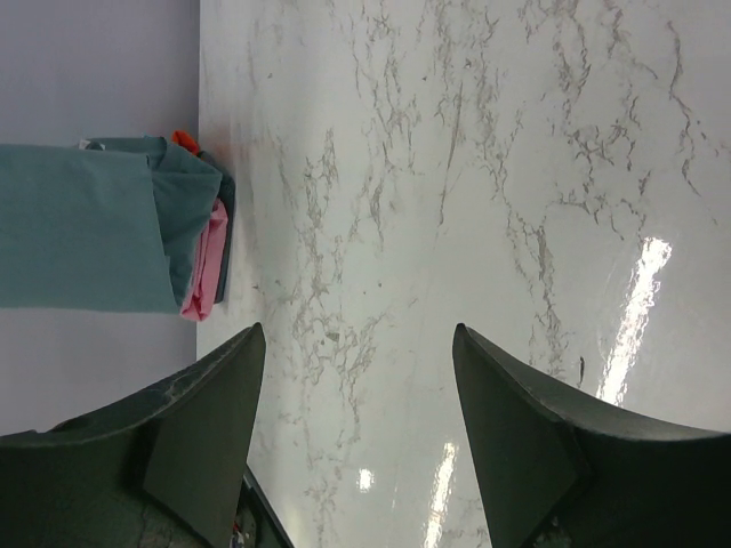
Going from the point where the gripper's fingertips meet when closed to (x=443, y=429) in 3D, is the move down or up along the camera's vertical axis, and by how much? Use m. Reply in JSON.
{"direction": "down", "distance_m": 0.085}

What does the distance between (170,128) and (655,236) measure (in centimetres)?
77.3

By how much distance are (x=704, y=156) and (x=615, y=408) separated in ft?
0.47

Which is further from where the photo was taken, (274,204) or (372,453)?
(274,204)

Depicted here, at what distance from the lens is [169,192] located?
50.9 centimetres

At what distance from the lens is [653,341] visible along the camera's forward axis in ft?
0.62

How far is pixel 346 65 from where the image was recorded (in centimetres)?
36.6

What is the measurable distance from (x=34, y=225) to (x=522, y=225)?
453 millimetres

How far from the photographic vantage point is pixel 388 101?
1.065ft

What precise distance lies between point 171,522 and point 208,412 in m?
0.02

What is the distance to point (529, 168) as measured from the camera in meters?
0.23

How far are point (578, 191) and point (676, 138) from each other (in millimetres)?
45

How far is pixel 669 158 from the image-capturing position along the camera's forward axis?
7.09 inches

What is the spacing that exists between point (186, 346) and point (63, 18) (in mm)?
592

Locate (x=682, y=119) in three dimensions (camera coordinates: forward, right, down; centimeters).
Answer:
(17.5, 12.7, -6.2)

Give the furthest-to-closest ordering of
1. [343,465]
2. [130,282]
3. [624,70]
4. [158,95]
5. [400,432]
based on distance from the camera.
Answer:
[158,95], [130,282], [343,465], [400,432], [624,70]

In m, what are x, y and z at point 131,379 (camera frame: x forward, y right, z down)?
(0.874, -0.457, 0.206)

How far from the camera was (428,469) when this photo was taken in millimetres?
319

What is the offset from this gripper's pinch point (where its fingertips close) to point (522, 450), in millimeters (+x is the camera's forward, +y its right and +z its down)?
(-62, 33, 14)

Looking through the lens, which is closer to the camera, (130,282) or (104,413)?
(104,413)

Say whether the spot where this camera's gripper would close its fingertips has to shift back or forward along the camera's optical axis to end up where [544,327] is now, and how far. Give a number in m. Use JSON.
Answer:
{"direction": "forward", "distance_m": 0.085}

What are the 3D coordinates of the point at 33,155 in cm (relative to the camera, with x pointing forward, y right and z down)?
(42.5, -31.7, -11.5)

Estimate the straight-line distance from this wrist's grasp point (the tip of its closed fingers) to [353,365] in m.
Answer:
0.25

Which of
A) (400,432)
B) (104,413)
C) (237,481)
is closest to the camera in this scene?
(104,413)

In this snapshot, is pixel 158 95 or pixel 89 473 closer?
pixel 89 473

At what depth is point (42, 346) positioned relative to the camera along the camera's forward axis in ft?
2.52

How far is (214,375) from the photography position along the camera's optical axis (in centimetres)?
10.0
